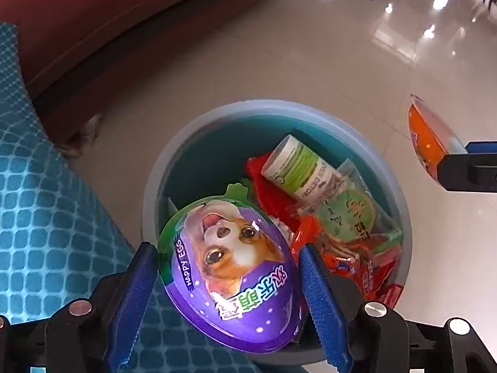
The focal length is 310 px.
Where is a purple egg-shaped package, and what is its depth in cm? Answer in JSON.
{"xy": [227, 267], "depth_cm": 9.8}
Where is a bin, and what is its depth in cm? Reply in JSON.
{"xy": [205, 157], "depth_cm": 28.4}
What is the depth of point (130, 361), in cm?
11.1
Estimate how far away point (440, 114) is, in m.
0.971
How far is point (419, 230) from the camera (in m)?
0.713
